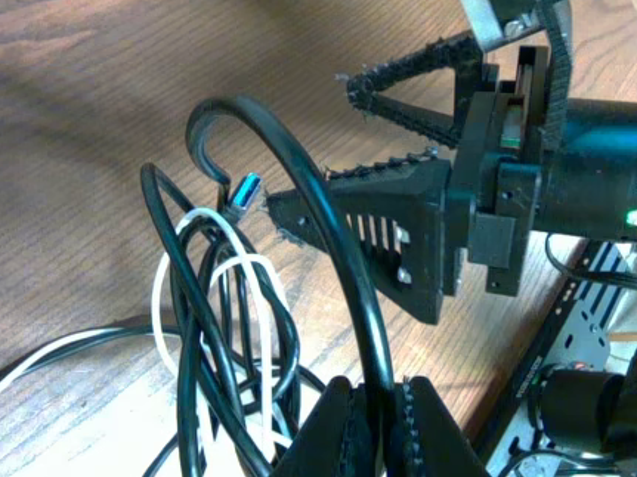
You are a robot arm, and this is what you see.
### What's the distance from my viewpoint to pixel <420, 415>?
7.6 centimetres.

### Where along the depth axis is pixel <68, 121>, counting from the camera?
27.9 centimetres.

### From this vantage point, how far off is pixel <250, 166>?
32.3 centimetres.

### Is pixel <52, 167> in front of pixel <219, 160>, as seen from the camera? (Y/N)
Y.

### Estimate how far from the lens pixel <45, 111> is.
27.5 centimetres.

